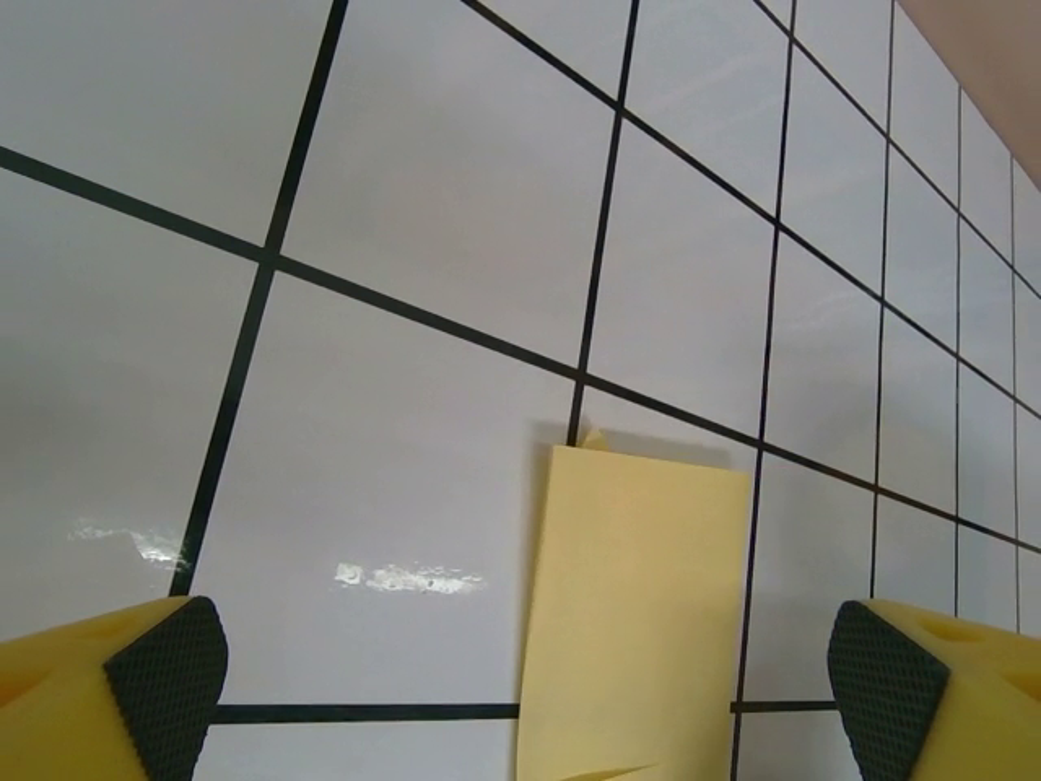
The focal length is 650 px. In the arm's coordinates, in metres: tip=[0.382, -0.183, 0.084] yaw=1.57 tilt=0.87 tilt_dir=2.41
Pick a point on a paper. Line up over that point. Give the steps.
Paper: pixel (630, 651)
Spot straight below the gripper: (328, 573)
Error right in the image ≈ 0.101 m
Error up in the image ≈ -0.032 m
Image right, in the arm's axes = (cos(yaw), sin(yaw)) = (cos(1.57), sin(1.57)) = (0.001, 1.000)
Image up, in the arm's axes = (-sin(yaw), cos(yaw)) = (-1.000, 0.001)
Move = error right × image right + error up × image up = 0.101 × (0.001, 1.000) + (-0.032) × (-1.000, 0.001) = (0.032, 0.101) m
New position = tip + move = (0.382, -0.183) + (0.032, 0.101) = (0.414, -0.082) m
Distance to move = √(0.032² + 0.101²) = 0.106 m
Already lined up (within 0.02 m)? 0.106 ≥ 0.02, so no
